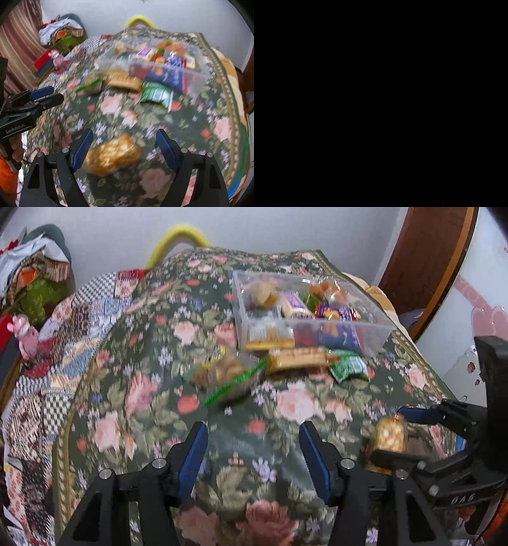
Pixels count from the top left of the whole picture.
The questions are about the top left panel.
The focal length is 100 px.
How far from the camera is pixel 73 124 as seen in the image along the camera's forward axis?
211mm

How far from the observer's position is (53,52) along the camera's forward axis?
678 millimetres

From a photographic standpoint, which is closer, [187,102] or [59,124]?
[187,102]

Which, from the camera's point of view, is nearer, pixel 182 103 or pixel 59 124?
pixel 182 103

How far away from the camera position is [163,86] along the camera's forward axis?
0.667 ft

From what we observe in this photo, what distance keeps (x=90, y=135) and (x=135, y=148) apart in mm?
59

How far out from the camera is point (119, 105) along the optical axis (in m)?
0.210

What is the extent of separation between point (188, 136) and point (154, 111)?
8.1cm

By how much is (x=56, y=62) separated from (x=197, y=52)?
1.093 metres

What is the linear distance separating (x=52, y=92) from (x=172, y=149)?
0.730 ft

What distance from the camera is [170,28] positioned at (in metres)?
0.924

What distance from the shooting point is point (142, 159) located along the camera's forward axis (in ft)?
0.436

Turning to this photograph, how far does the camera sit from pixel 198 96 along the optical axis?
181 millimetres

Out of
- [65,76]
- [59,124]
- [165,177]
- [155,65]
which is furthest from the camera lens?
[65,76]

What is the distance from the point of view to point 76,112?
0.769 ft

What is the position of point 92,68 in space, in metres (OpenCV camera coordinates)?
(-0.117, -0.136, 0.330)

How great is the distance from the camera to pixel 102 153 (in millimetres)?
114

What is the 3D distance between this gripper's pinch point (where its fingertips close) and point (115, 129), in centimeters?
5.6

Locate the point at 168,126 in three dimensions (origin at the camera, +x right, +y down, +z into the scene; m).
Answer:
(0.080, 0.036, 0.161)

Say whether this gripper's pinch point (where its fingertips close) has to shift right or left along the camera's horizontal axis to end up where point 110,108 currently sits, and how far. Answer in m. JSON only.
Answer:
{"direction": "left", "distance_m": 0.031}

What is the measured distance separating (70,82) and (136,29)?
17.56 inches

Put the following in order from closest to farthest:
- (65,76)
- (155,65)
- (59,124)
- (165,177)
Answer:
(165,177) → (155,65) → (59,124) → (65,76)

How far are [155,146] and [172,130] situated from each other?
4.2 centimetres

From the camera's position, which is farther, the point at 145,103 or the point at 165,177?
the point at 145,103

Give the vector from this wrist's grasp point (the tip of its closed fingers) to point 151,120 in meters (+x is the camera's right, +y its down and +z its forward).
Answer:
(0.050, -0.009, 0.045)

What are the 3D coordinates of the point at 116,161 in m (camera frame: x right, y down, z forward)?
(-0.009, 0.069, 0.108)

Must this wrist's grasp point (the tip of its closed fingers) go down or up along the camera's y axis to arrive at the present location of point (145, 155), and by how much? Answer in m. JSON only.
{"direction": "down", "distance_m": 0.041}
